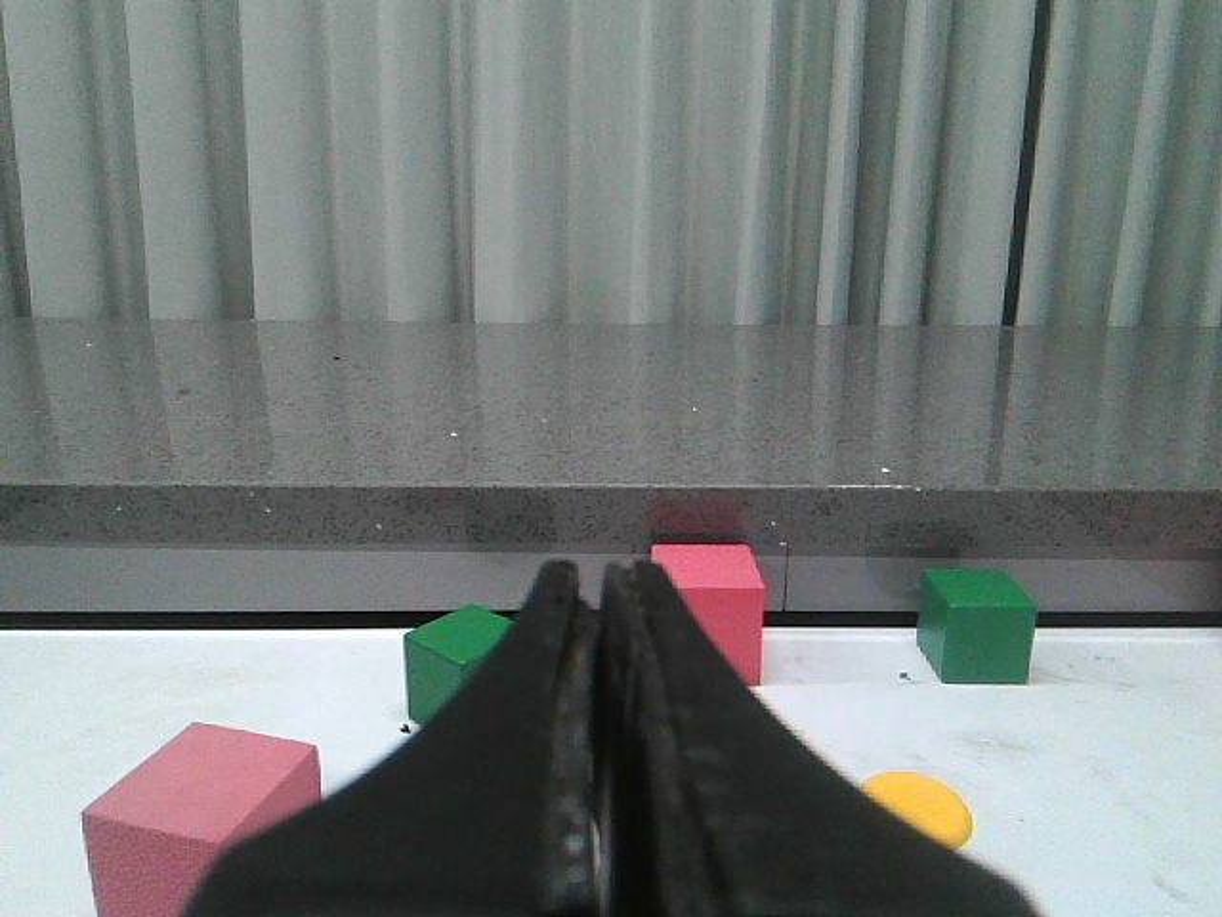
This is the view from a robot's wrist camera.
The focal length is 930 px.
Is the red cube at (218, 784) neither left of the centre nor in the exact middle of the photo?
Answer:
no
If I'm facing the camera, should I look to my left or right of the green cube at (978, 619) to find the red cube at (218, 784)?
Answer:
right
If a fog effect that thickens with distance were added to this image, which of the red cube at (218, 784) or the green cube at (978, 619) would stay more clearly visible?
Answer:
the red cube
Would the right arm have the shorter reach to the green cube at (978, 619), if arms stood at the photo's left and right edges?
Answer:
yes
